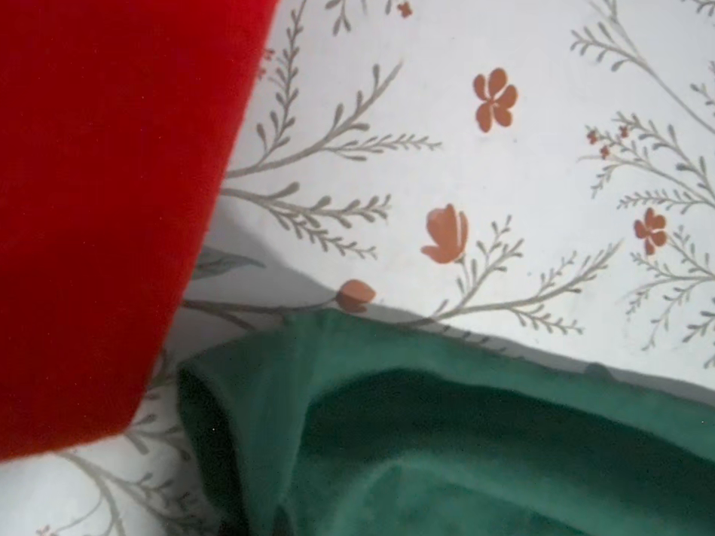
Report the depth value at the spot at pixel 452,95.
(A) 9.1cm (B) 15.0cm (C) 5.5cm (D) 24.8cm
(B) 15.0cm
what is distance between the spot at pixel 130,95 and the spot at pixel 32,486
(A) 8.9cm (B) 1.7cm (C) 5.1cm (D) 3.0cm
(A) 8.9cm
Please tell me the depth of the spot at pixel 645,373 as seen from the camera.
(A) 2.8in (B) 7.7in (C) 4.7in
(B) 7.7in
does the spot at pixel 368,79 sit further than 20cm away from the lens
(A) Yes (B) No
(B) No
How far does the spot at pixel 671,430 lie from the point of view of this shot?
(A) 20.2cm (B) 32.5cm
(A) 20.2cm
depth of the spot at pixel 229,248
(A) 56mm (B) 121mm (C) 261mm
(B) 121mm
